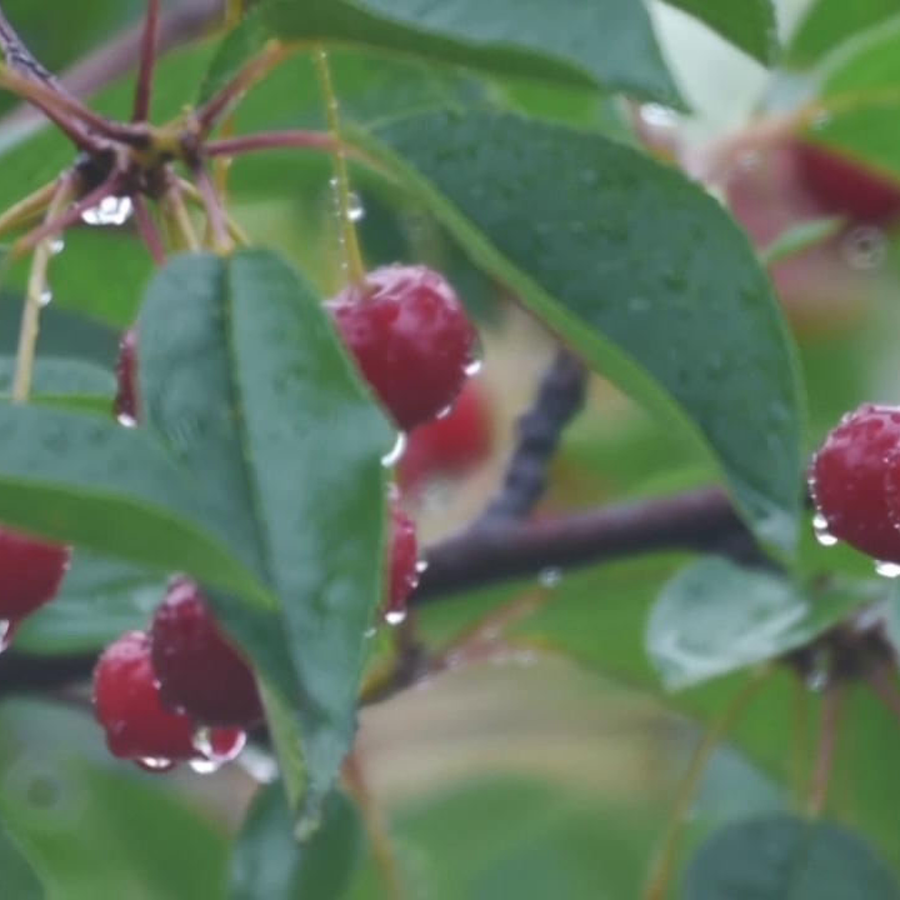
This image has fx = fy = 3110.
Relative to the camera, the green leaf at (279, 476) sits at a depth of 27.1 centimetres.
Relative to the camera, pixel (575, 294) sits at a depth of 30.1 centimetres.
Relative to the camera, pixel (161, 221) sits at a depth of 31.7 centimetres.
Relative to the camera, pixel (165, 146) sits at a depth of 31.8 centimetres.
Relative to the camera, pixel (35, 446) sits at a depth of 25.9 centimetres.
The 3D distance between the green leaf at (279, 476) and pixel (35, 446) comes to 2.2 centimetres.
